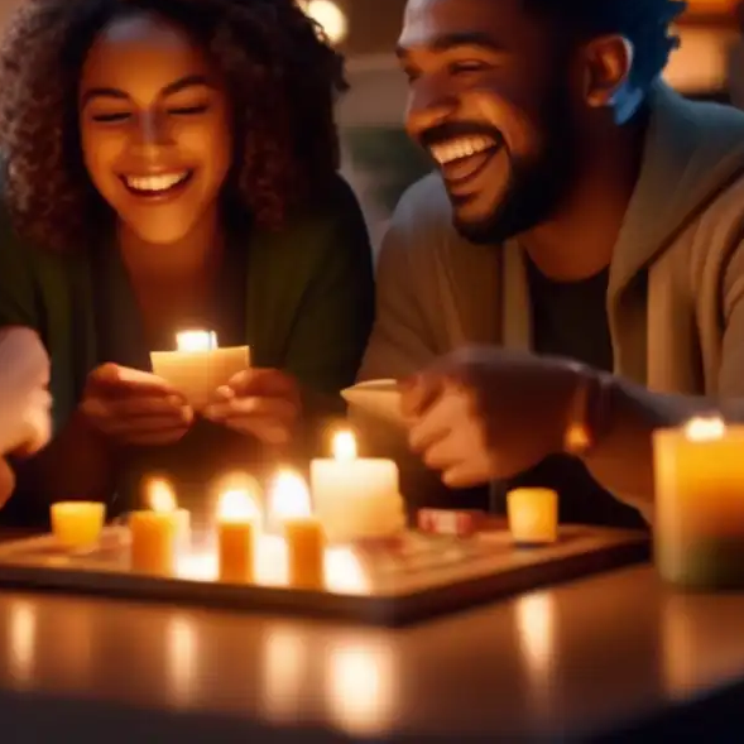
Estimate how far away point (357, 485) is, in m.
1.295
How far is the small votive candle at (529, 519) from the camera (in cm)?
128.7
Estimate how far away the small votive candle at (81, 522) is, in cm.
131.4
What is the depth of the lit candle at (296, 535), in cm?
111.8
